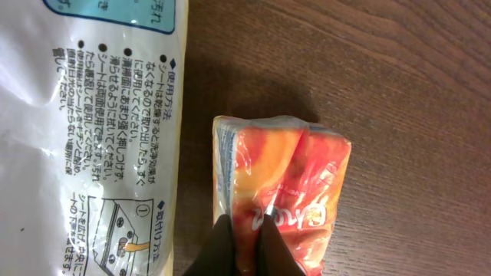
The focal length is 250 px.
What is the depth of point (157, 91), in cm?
7.4
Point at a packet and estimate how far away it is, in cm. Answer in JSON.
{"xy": [280, 156], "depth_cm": 8.3}
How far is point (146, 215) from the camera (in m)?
0.080
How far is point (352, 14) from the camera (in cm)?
11.1
